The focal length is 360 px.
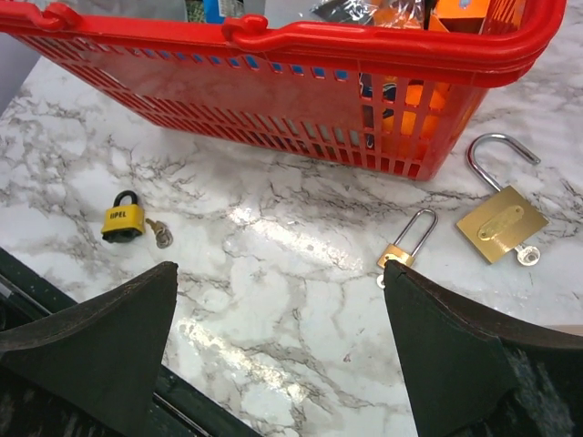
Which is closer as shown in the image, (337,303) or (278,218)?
(337,303)

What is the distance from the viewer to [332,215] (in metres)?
0.41

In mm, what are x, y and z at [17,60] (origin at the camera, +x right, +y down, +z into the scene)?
(-488, -283, 626)

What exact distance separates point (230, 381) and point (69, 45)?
1.171 feet

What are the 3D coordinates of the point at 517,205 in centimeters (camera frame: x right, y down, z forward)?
(21.7, -1.5, 34.3)

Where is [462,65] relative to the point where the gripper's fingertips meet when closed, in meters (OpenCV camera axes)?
(0.083, -0.090, 0.012)

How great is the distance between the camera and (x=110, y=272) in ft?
1.52

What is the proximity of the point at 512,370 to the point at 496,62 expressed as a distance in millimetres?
143

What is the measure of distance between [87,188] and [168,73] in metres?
0.30

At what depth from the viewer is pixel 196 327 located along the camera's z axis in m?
0.41

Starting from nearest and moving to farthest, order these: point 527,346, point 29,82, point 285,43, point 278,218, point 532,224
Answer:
point 527,346 → point 285,43 → point 532,224 → point 278,218 → point 29,82

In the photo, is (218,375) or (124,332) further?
(218,375)

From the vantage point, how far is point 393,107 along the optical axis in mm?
243

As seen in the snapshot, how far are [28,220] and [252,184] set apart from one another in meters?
0.36

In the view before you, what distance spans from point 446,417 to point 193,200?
1.356ft

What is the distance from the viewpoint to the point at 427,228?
0.37 m

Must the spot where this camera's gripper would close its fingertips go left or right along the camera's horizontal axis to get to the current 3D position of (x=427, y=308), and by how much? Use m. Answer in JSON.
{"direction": "right", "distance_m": 0.043}

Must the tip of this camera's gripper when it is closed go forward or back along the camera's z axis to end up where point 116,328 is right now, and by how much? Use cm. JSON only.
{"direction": "back", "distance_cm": 5.2}

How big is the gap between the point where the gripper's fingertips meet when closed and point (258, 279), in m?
0.26

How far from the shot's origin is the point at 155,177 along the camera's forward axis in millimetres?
486

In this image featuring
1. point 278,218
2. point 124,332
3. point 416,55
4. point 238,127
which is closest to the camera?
point 124,332

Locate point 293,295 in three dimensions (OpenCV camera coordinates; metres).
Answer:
(0.000, 0.082, 0.391)

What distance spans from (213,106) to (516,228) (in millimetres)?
315

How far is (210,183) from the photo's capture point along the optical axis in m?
0.46

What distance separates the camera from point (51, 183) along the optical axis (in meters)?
0.54

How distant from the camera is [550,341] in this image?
0.06 m
